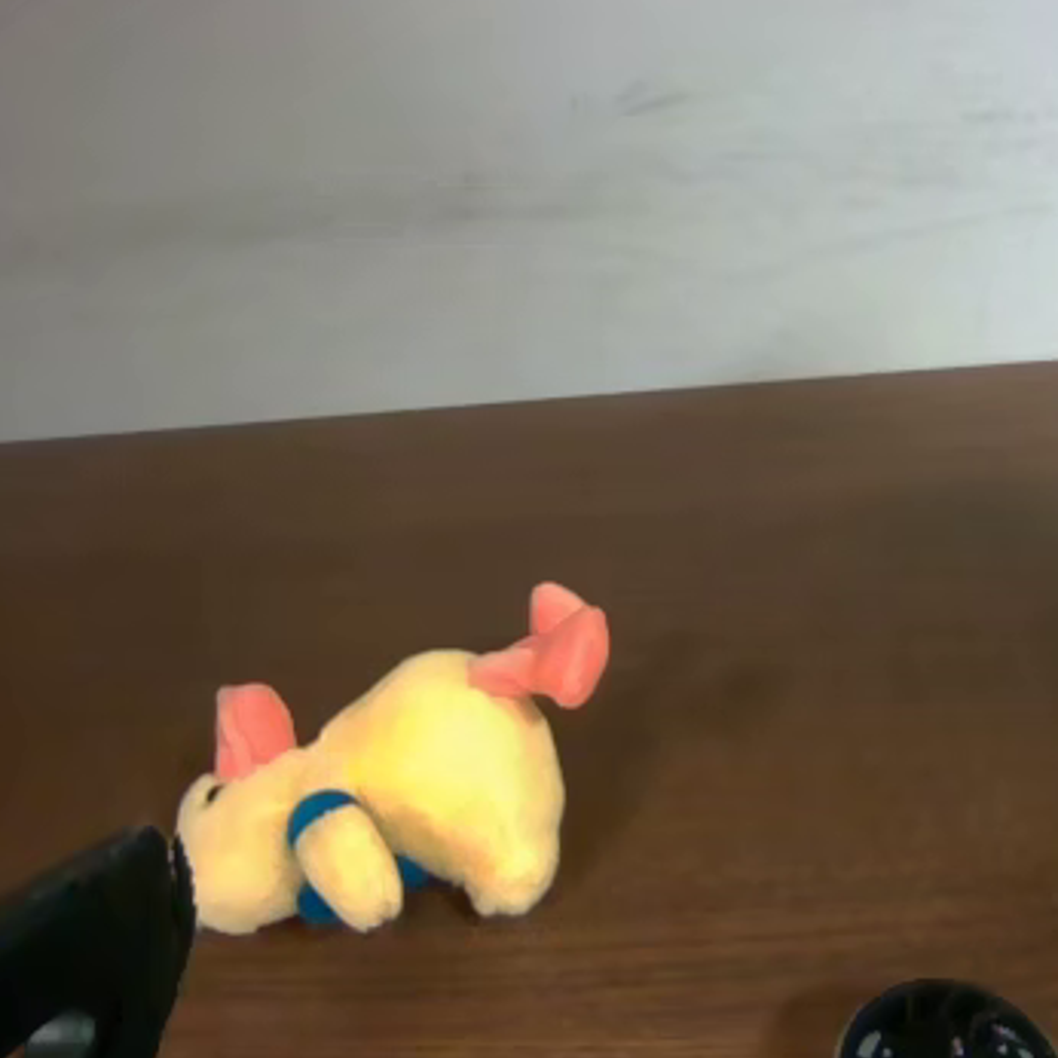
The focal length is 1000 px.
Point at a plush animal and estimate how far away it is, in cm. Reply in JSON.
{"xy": [420, 796], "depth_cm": 28.3}
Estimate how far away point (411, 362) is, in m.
0.621
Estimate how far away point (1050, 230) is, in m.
0.567
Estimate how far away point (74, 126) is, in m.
0.560
